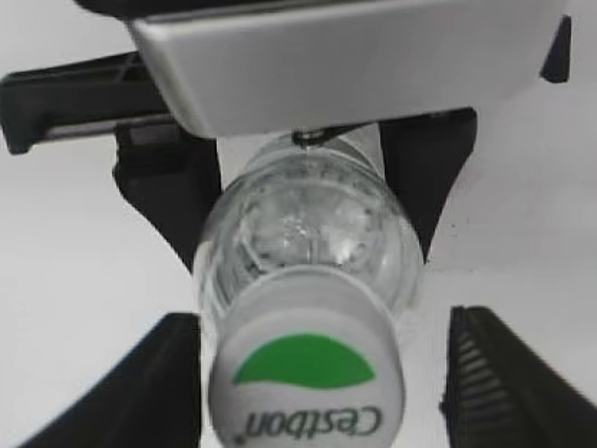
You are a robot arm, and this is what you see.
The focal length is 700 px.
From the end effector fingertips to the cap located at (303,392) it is 0.014 m.
